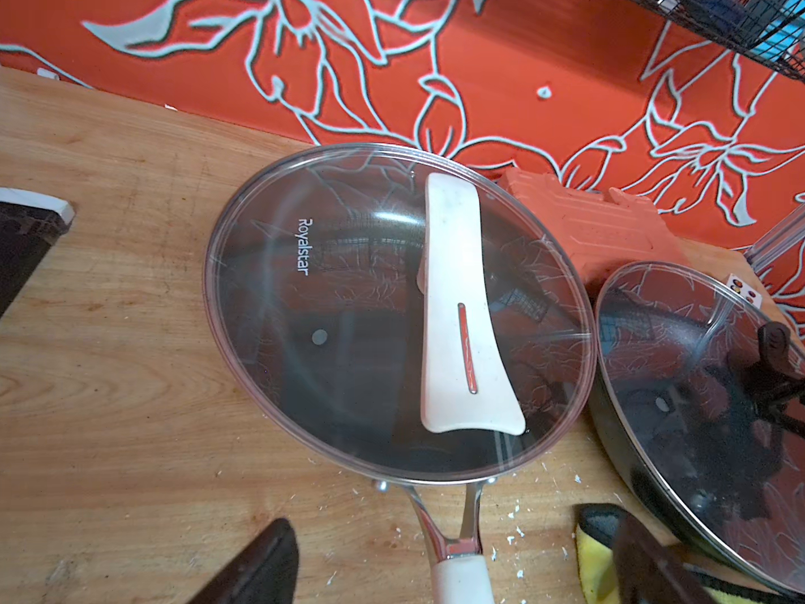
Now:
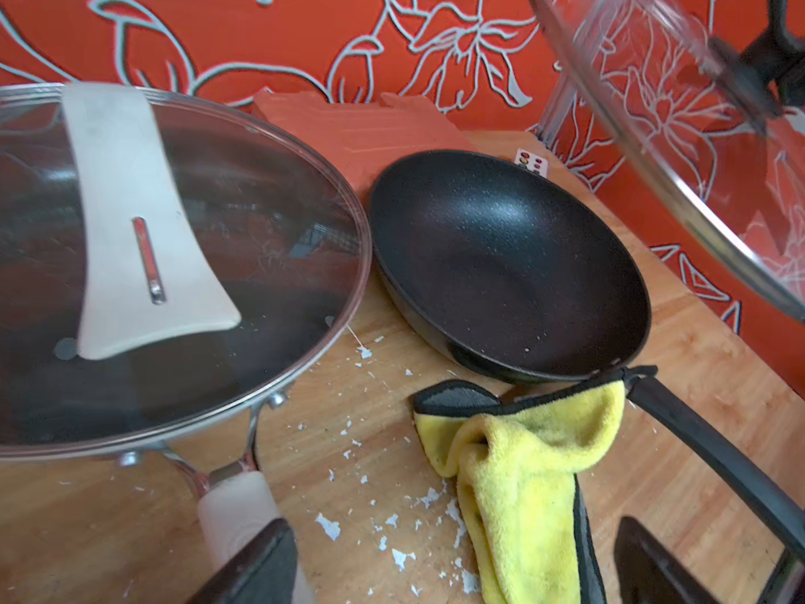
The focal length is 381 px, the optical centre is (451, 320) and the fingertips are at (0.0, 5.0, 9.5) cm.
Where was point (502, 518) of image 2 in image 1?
out of view
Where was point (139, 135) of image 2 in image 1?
[469, 228]
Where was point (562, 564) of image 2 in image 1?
out of view
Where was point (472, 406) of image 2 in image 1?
[639, 549]
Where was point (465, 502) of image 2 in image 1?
out of view
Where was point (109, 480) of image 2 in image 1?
[337, 473]
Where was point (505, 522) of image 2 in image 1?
out of view
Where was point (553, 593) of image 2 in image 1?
out of view
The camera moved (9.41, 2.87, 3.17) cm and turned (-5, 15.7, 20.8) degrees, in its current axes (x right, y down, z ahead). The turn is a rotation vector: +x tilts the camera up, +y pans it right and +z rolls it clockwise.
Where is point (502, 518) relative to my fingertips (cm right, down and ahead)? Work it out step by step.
Match in image 1: out of view, so can't triangulate
Depth by eye ≈ 22.9 cm
Right of the camera ≈ 3.0 cm
Down from the camera ≈ 11.1 cm
From the fingertips = (right, down, depth) - fingertips = (3.0, 11.1, 22.9) - (0.0, 5.0, 9.5) = (3.0, 6.1, 13.4) cm
If I closed now, would that point be between the fingertips? no
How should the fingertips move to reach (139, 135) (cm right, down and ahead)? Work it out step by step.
Match in image 1: (469, 228)
Lens distortion: small
Without the rotation = (469, 228) rotated by (5, -15.7, -20.8) degrees = (322, 207)
Shift in x = 322 - 139 = 183 px
Pixels from centre = 322 - 451 = -129 px
Depth = (focal length × move right - pixels from centre × move ahead) / shift = (381 × 9.41 - (-129) × 3.17) / 183 = (3585.21 - (-408.93)) / 183 = 3994.14 / 183 = 21.8 cm
Right of the camera ≈ -18.0 cm
Down from the camera ≈ -10.0 cm
From the fingertips = (right, down, depth) - fingertips = (-18.0, -10.0, 21.8) - (0.0, 5.0, 9.5) = (-18.0, -15.0, 12.3) cm
If I closed now, would that point be between the fingertips? no
